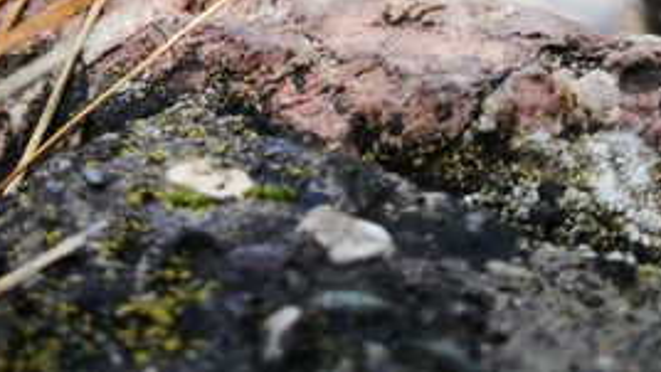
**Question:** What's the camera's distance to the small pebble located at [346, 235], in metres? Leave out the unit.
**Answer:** 0.338

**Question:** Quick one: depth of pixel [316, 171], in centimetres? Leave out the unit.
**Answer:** 36.3

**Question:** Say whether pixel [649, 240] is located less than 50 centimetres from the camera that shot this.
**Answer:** Yes.

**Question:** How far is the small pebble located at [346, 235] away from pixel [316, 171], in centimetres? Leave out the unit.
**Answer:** 2.8

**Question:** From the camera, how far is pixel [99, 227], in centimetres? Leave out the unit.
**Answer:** 33.4

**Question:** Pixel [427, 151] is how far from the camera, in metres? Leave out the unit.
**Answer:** 0.382

